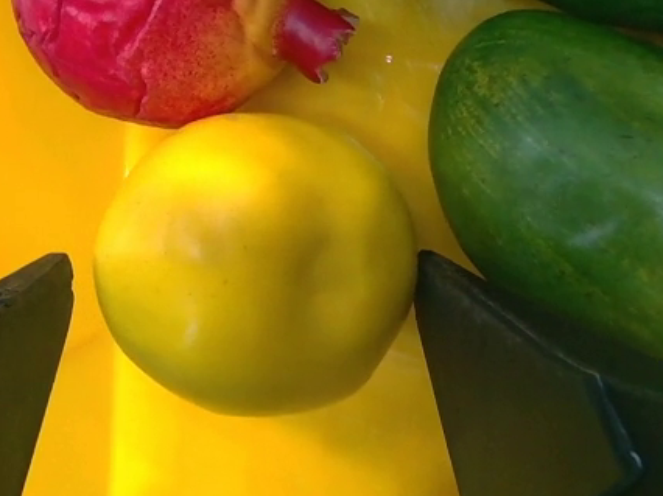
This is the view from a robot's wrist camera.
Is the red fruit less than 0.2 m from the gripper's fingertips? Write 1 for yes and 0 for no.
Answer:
1
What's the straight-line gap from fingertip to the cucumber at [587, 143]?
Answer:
Something like 0.081 m.
